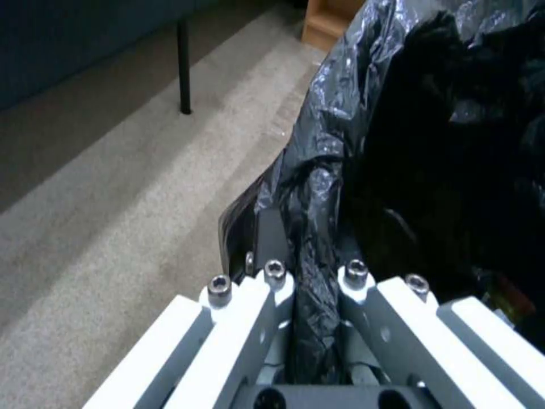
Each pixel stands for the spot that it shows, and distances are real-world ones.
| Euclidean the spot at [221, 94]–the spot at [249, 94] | 83 mm |
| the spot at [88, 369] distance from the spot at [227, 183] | 337 mm |
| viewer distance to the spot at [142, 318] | 405 mm |
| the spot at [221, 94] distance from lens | 787 mm |
